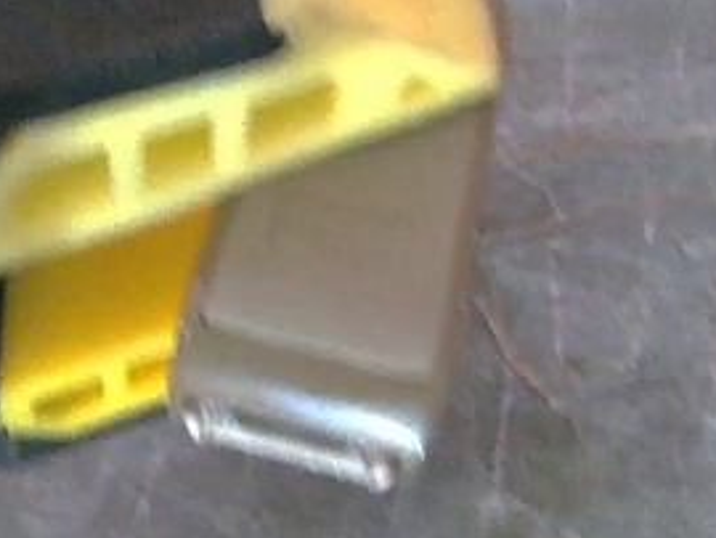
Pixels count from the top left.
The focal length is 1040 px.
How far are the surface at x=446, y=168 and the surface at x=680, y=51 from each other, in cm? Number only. 10.7
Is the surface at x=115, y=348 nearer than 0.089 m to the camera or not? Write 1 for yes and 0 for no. 0
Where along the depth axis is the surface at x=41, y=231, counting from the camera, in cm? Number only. 9.7
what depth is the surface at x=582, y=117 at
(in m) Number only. 0.203
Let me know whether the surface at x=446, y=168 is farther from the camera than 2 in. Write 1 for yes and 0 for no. 1
